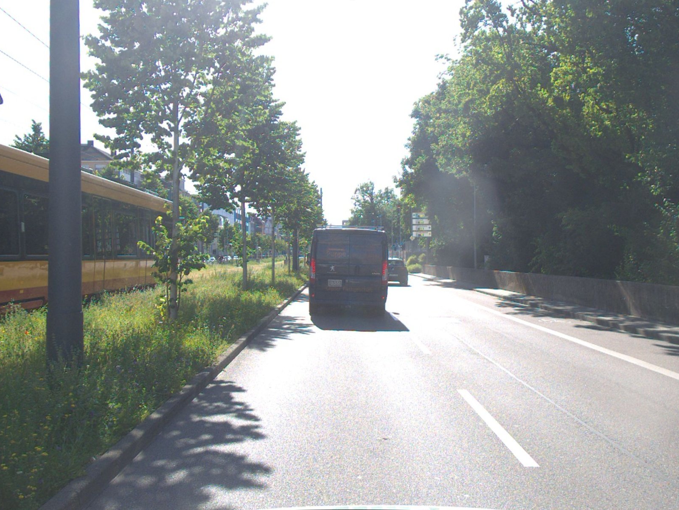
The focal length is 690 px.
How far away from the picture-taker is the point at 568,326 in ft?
51.5

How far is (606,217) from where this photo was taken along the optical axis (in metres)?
20.5

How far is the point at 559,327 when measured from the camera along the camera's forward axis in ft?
50.9

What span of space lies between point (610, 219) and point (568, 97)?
196 inches

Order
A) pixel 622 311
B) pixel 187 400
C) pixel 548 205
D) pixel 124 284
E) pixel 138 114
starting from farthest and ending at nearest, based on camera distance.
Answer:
pixel 548 205 → pixel 124 284 → pixel 622 311 → pixel 138 114 → pixel 187 400

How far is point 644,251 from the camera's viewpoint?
19428mm

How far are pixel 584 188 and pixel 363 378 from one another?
810 inches

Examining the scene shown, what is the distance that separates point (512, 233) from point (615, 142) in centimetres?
913

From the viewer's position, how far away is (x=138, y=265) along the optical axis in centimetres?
2134

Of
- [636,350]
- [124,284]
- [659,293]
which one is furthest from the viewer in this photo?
[124,284]

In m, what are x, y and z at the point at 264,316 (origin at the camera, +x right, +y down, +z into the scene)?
(-1.70, 1.32, 15.49)

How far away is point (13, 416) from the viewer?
14.2ft

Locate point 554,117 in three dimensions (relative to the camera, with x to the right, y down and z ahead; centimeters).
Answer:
(767, -465, 2424)

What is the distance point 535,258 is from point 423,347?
54.7 ft

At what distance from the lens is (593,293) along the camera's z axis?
20.2 m

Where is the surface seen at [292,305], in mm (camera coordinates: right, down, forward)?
(-1424, 1452, 20592)

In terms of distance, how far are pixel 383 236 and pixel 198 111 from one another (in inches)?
227

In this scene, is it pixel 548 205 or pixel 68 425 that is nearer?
pixel 68 425

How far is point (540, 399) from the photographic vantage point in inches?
295

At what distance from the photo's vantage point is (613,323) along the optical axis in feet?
53.1

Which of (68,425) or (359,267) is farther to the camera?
(359,267)

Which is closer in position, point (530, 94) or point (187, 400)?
point (187, 400)

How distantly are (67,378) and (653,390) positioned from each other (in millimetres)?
6462
